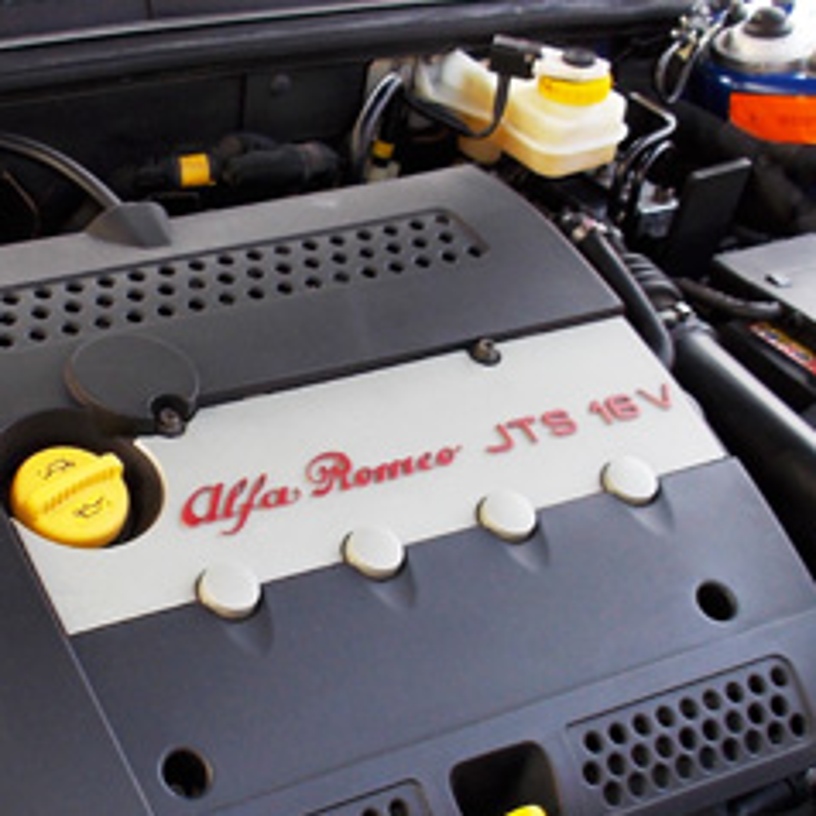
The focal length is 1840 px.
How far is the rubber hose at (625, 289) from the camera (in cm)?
139.6
